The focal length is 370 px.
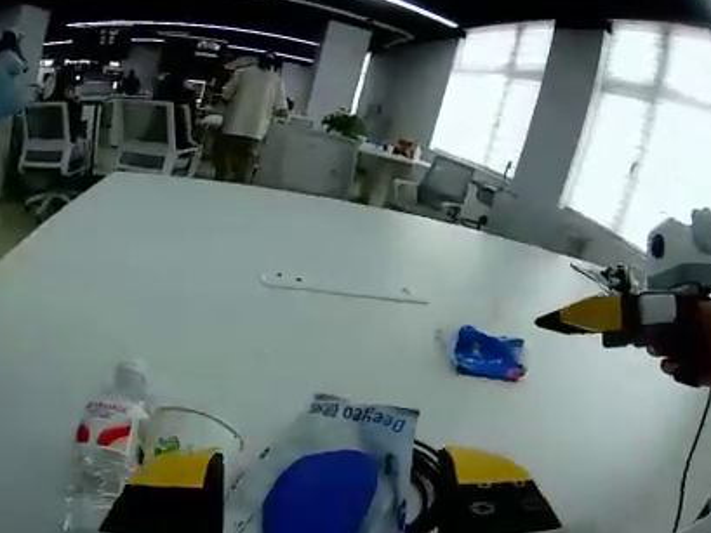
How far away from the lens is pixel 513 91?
3227 millimetres

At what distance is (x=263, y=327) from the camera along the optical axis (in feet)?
1.470

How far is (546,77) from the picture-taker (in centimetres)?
271.8

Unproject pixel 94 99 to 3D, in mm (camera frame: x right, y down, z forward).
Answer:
(-2271, -1551, 2406)

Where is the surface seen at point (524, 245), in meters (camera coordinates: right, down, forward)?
(0.690, -0.093, 1.389)

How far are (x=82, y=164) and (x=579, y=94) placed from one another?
407.7cm

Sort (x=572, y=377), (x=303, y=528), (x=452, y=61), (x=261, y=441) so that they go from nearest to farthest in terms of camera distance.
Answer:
(x=303, y=528) < (x=261, y=441) < (x=572, y=377) < (x=452, y=61)

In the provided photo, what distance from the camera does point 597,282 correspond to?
4.206 ft

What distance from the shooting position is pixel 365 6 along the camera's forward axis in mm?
4393

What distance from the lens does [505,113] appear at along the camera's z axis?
11.010ft

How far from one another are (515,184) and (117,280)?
10.760 feet

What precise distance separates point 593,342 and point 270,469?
773mm

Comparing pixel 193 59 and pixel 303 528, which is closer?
pixel 303 528

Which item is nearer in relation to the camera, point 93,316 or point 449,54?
point 93,316

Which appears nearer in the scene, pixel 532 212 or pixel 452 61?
pixel 532 212

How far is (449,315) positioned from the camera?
0.626 m

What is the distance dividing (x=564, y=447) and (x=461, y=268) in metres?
0.553

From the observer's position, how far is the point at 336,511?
0.217 metres

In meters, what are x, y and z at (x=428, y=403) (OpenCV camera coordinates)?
(0.086, 0.157, 0.398)

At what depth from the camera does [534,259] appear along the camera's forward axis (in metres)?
1.223

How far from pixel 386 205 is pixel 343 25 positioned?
3719 millimetres

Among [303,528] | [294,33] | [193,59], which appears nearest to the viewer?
[303,528]

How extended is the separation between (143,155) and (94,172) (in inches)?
47.64
